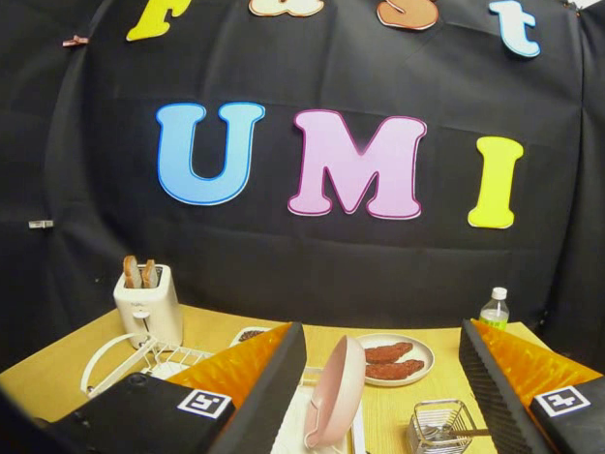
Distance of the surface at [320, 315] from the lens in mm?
roughly 871 millimeters
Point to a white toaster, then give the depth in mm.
[147, 304], 584 millimeters
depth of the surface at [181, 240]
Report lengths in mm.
roughly 871 millimeters
